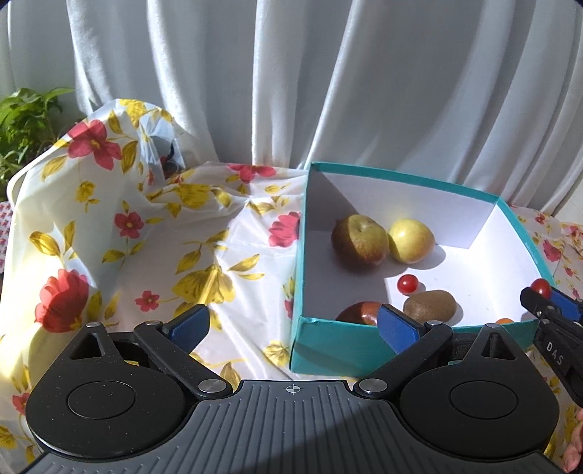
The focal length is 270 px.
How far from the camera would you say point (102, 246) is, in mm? Roughly 283 millimeters.
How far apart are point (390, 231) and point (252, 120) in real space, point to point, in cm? Roughly 27.4 centimeters.
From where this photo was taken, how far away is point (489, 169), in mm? Roughly 456 millimeters.
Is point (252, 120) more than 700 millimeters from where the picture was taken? No.
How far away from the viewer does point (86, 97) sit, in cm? Roughly 37.4 centimeters.
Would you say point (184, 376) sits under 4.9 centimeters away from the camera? No.
